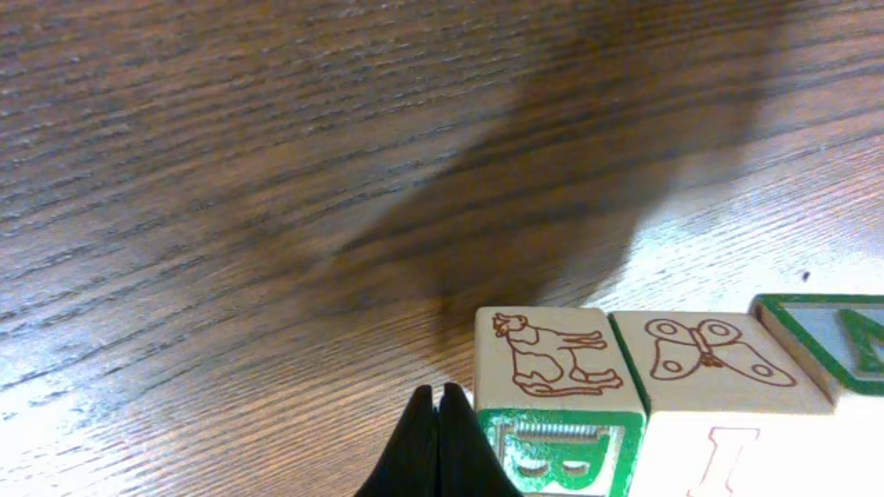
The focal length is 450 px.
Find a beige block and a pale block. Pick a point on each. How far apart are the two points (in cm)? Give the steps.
Beige block: pixel (550, 365), depth ~ 8.7 cm
Pale block: pixel (560, 409), depth ~ 7.9 cm
Gap across the image ~ 0.6 cm
Depth gap = 8.7 - 7.9 = 0.8 cm
Distance = sqrt(gap across the image**2 + depth gap**2) = sqrt(0.6**2 + 0.8**2) = 1.0 cm
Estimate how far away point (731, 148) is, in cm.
11.8
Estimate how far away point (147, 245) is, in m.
0.073
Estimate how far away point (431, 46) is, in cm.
7.7
